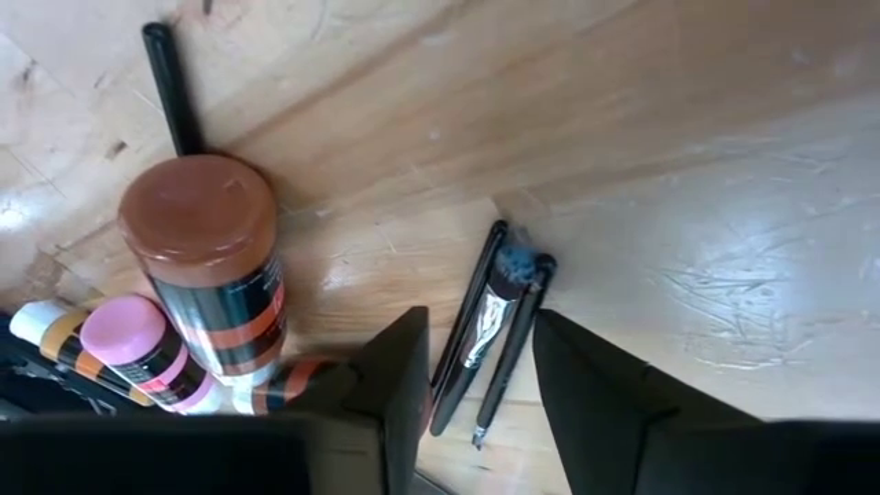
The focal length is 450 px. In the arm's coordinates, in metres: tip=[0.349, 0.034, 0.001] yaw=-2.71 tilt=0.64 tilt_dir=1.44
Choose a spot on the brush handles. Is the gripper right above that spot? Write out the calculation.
Brush handles: at (468, 349)
Spot straight below the gripper: (488, 311)
Gap right in the image ≈ -0.004 m
Gap up in the image ≈ -0.022 m
Image right, in the arm's axes = (cos(yaw), sin(yaw)) = (cos(-2.71), sin(-2.71)) = (-0.908, -0.418)
Image up, in the arm's axes = (-sin(yaw), cos(yaw)) = (0.418, -0.908)
Move = gap right * image right + gap up * image up = -0.004 * (-0.908, -0.418) + (-0.022) * (0.418, -0.908) = (-0.006, 0.022) m
Target = tip + move = (0.349, 0.034) + (-0.006, 0.022) = (0.343, 0.056) m
Distance to move = sqrt((-0.006)^2 + 0.022^2) = 0.023 m
Lined up (within 0.02 m)? 0.023 >= 0.02, so no
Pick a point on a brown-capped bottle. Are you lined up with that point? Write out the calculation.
Brown-capped bottle: at (206, 261)
Spot straight below the gripper: (488, 311)
Gap right in the image ≈ -0.060 m
Gap up in the image ≈ 0.018 m
Image right, in the arm's axes = (cos(yaw), sin(yaw)) = (cos(-2.71), sin(-2.71)) = (-0.908, -0.418)
Image up, in the arm's axes = (-sin(yaw), cos(yaw)) = (0.418, -0.908)
Move = gap right * image right + gap up * image up = -0.060 * (-0.908, -0.418) + 0.018 * (0.418, -0.908) = (0.062, 0.009) m
Target = tip + move = (0.349, 0.034) + (0.062, 0.009) = (0.411, 0.043) m
Distance to move = sqrt(0.062^2 + 0.009^2) = 0.063 m
Lined up (within 0.02 m)? 0.063 >= 0.02, so no
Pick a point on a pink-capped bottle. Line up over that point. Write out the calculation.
Pink-capped bottle: at (131, 343)
Spot straight below the gripper: (488, 311)
Gap right in the image ≈ -0.166 m
Gap up in the image ≈ -0.099 m
Image right, in the arm's axes = (cos(yaw), sin(yaw)) = (cos(-2.71), sin(-2.71)) = (-0.908, -0.418)
Image up, in the arm's axes = (-sin(yaw), cos(yaw)) = (0.418, -0.908)
Move = gap right * image right + gap up * image up = -0.166 * (-0.908, -0.418) + (-0.099) * (0.418, -0.908) = (0.109, 0.159) m
Target = tip + move = (0.349, 0.034) + (0.109, 0.159) = (0.458, 0.193) m
Distance to move = sqrt(0.109^2 + 0.159^2) = 0.193 m
Lined up before the move (within 0.02 m)? 0.193 >= 0.02, so no
